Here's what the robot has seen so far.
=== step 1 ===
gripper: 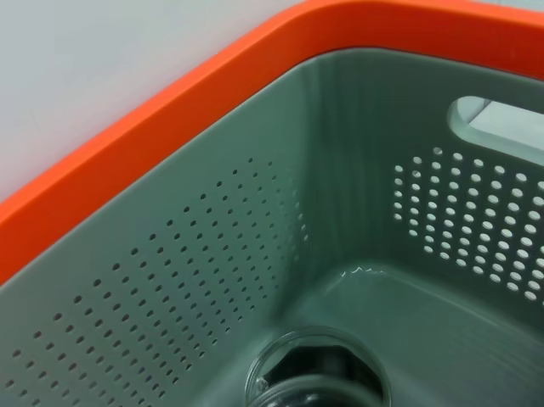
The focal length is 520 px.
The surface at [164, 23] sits 0.21 meters from the camera.
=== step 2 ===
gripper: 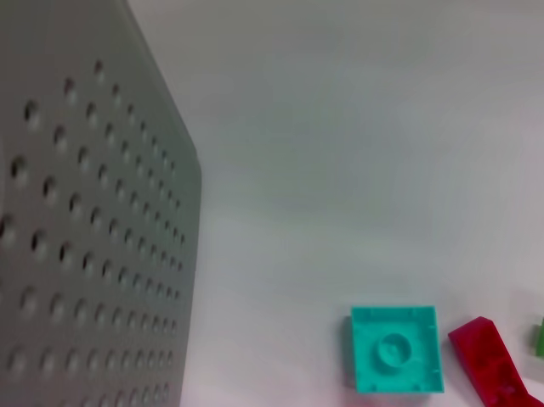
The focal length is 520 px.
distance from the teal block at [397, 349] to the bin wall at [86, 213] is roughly 0.14 meters
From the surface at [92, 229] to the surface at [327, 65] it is 0.16 meters.
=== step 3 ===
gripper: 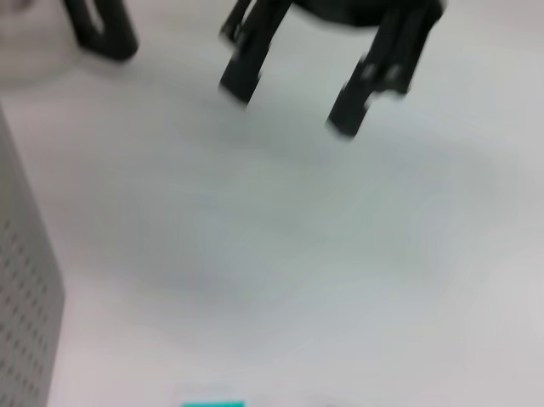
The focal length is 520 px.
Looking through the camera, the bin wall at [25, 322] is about 0.20 meters away.
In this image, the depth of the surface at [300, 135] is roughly 0.36 meters.
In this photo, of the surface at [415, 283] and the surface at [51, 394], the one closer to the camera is the surface at [51, 394].
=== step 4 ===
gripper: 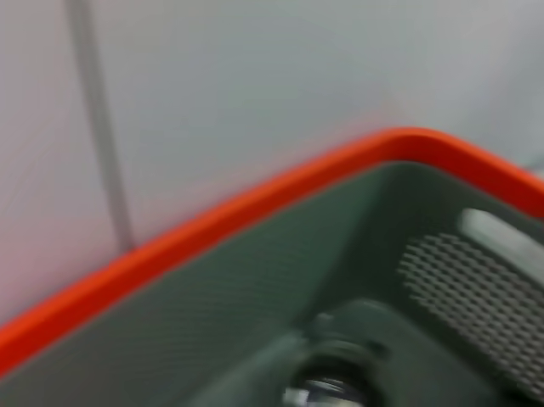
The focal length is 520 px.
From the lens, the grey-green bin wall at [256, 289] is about 0.38 meters away.
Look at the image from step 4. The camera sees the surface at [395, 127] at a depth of 0.39 meters.
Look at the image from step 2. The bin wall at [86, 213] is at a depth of 0.11 meters.
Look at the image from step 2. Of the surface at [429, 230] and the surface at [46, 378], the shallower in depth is the surface at [46, 378].
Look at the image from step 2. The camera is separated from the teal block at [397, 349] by 0.20 meters.
